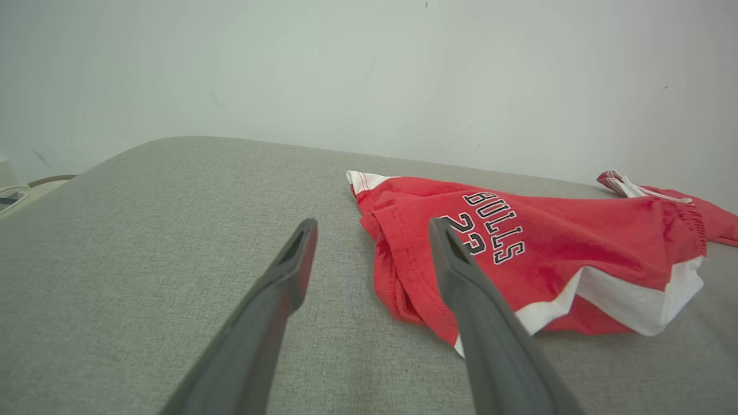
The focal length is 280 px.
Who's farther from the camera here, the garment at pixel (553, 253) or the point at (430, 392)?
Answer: The farther one is the garment at pixel (553, 253).
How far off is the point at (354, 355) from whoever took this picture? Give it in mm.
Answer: Estimated at 168 millimeters.
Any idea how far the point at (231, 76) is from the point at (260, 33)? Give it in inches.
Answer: Straight line: 3.9 inches.
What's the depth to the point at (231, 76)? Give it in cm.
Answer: Maybe 53.4 centimeters.
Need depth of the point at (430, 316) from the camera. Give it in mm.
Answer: About 171 millimeters from the camera.
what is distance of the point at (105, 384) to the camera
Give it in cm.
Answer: About 14.1 centimeters.
